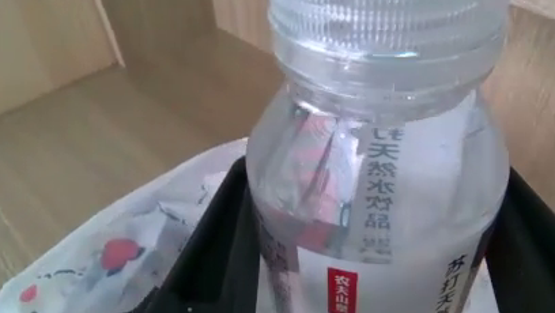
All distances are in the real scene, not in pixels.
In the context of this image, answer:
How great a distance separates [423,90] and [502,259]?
0.051 meters

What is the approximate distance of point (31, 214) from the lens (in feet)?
1.372

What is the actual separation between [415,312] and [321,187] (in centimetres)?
3.6

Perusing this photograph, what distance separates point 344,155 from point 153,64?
52.8 centimetres

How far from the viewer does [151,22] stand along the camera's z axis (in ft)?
1.855

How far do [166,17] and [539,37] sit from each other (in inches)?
16.91

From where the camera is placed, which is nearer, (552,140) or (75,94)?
(552,140)

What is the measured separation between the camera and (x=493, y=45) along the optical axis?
0.069 m

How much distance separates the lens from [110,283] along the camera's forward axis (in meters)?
0.311

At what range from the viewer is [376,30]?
6.4 centimetres

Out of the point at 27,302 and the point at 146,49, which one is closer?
the point at 27,302

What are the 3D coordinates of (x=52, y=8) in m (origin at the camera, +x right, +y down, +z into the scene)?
(-0.234, -0.154, 0.503)

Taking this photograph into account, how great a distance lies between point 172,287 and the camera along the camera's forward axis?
0.265 feet

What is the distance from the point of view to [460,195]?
7.8 centimetres

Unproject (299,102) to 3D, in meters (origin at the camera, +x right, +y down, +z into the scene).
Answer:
(0.004, -0.010, 0.081)

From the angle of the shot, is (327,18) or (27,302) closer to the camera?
(327,18)

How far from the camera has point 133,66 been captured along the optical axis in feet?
1.865
